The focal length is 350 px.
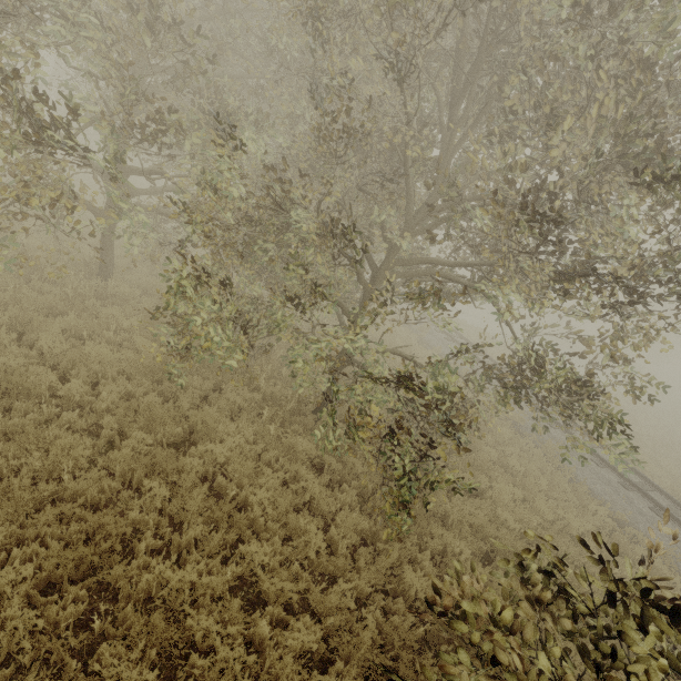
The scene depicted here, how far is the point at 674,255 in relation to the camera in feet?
14.0

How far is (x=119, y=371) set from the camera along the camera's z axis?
7521mm

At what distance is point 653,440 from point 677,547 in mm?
13539

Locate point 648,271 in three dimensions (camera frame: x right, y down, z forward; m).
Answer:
(3.62, -0.82, 4.21)

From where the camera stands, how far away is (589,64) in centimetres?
447

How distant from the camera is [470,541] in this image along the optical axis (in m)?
7.57

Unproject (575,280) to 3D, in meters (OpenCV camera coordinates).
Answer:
(3.24, -0.84, 4.94)

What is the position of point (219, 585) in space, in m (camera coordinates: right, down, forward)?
(-1.61, 3.22, 4.72)

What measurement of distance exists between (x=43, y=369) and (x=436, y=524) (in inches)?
326

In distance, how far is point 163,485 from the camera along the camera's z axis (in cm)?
533

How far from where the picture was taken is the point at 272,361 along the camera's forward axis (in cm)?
1002

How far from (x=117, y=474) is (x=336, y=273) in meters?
4.70

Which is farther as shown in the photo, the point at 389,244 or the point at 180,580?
the point at 389,244

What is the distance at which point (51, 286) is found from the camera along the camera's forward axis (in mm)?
8949

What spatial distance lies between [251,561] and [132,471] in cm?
243

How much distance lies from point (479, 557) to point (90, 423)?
804 centimetres

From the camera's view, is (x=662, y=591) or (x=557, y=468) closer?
(x=662, y=591)

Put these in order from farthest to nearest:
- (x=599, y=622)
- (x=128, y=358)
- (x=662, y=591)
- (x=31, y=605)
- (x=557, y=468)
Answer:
(x=557, y=468)
(x=128, y=358)
(x=31, y=605)
(x=662, y=591)
(x=599, y=622)

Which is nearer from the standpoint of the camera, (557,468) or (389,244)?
(389,244)

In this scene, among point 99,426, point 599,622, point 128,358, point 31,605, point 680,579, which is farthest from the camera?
point 680,579

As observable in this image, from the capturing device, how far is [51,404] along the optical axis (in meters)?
6.38

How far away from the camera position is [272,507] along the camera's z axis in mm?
6459

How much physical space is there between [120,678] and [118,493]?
2.58 m
